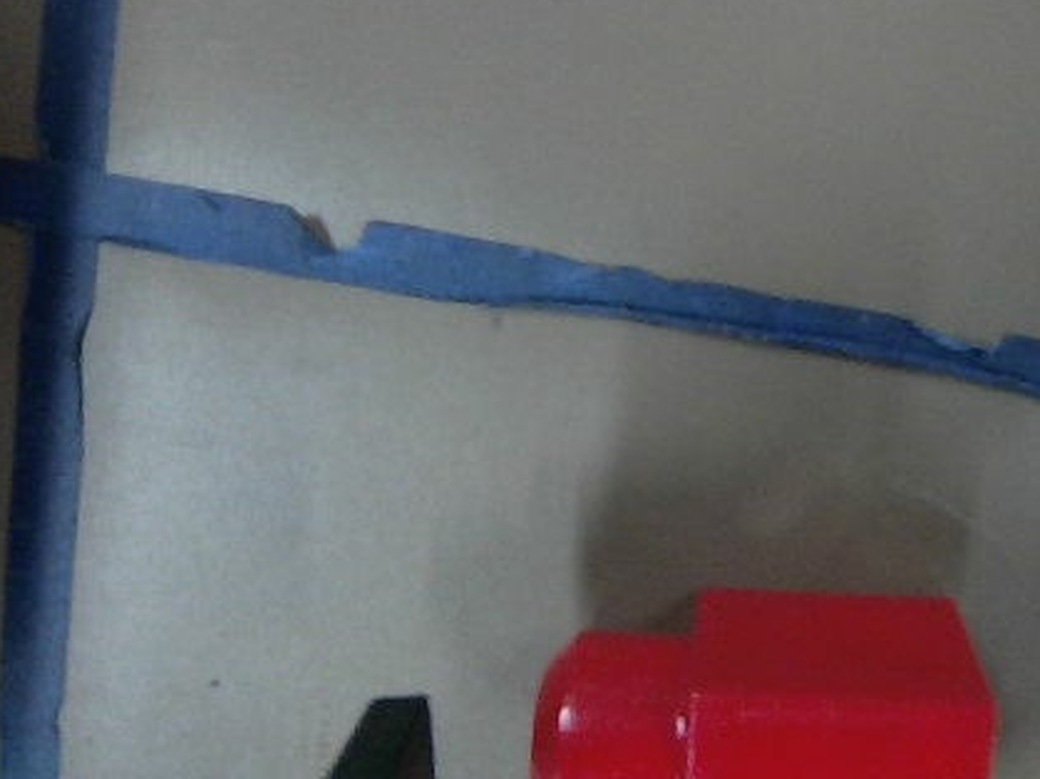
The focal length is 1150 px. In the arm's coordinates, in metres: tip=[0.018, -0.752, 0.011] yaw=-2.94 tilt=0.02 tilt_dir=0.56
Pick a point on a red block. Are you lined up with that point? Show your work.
Red block: at (805, 743)
Going straight down, the gripper lands at: (777, 718)
Error right in the image ≈ 0.003 m
Error up in the image ≈ 0.008 m, ignoring height (the point only appears below the landing spot because of the viewpoint)
Image right, in the arm's axes = (cos(yaw), sin(yaw)) = (cos(-2.94), sin(-2.94)) = (-0.980, -0.200)
Image up, in the arm's axes = (-sin(yaw), cos(yaw)) = (0.200, -0.980)
Move = error right × image right + error up × image up = 0.003 × (-0.980, -0.200) + 0.008 × (0.200, -0.980) = (-0.001, -0.008) m
Goal = tip + move = (0.018, -0.752) + (-0.001, -0.008) = (0.017, -0.760) m
Length of the move = √((-0.001)² + (-0.008)²) = 0.008 m
Lined up (within 0.02 m)? 0.008 < 0.02, so yes
